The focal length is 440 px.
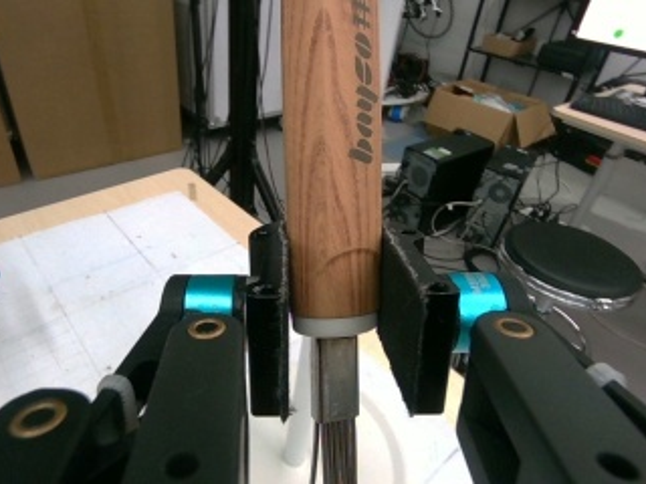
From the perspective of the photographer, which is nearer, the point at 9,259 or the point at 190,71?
the point at 9,259

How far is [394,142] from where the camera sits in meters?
2.727

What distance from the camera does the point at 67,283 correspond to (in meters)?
0.556

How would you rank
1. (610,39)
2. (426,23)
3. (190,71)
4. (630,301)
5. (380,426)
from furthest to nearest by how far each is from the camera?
1. (426,23)
2. (190,71)
3. (610,39)
4. (630,301)
5. (380,426)

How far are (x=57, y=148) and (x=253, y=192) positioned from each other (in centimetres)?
93.1

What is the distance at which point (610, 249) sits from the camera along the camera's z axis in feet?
3.866

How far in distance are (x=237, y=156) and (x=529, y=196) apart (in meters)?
1.510

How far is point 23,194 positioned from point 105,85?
23.63 inches

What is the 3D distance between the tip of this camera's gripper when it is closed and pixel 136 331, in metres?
0.464

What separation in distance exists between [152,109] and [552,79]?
2.545m

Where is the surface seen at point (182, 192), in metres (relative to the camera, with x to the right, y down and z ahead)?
(-0.263, -0.092, 0.801)

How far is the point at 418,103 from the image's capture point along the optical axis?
3324 millimetres

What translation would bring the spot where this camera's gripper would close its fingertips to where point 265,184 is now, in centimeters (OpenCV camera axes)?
(-23.0, -23.4, 161.6)

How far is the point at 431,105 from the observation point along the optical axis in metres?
2.908

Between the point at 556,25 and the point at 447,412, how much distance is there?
3.260 meters

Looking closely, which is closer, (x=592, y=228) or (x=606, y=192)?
(x=592, y=228)

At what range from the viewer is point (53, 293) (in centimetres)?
53.8

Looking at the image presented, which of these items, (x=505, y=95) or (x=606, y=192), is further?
(x=505, y=95)

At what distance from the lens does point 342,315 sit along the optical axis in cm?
9.5

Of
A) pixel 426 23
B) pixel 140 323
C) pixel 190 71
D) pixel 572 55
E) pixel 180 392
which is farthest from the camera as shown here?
pixel 426 23

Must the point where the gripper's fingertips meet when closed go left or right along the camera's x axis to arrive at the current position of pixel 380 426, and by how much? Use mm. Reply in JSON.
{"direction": "right", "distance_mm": 57}

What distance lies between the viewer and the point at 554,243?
3.846 feet

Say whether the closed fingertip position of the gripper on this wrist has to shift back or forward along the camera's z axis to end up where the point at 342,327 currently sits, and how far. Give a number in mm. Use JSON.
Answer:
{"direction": "back", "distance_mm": 18}

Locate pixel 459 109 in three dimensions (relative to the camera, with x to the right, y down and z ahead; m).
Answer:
(0.829, -0.813, 2.769)

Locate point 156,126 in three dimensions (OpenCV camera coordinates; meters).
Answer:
(-0.846, -0.589, 2.159)

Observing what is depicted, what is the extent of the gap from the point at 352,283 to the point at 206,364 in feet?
0.140

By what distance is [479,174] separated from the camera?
1964mm
